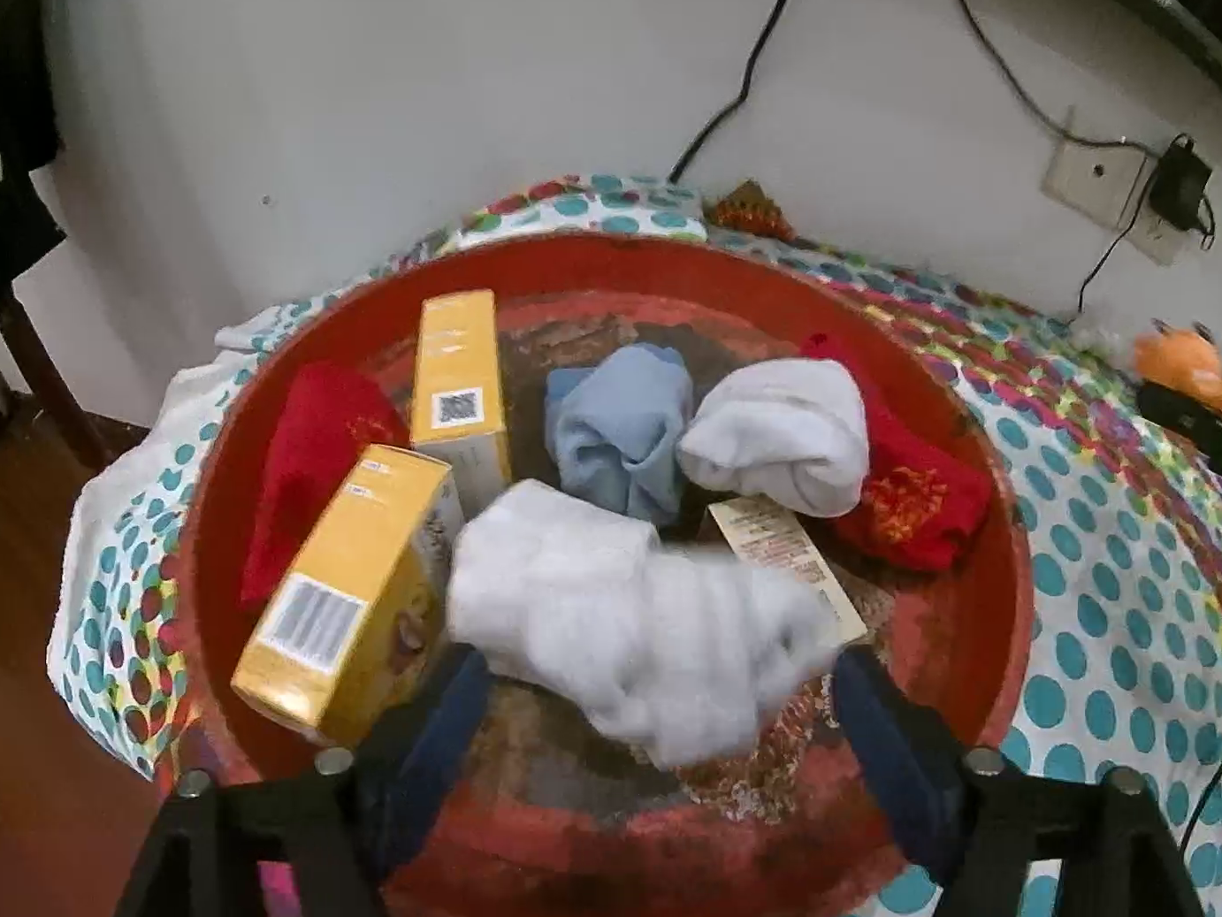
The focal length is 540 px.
Jaw opening for the white sock?
=> approximately 0.049 m
